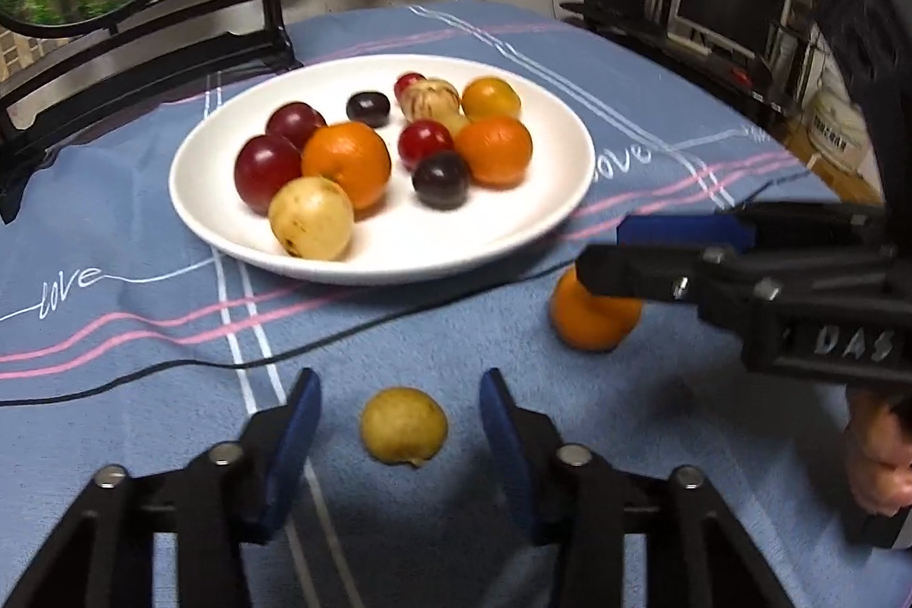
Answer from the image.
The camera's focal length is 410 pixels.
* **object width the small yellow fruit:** 2.9 cm
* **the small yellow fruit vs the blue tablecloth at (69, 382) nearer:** the small yellow fruit
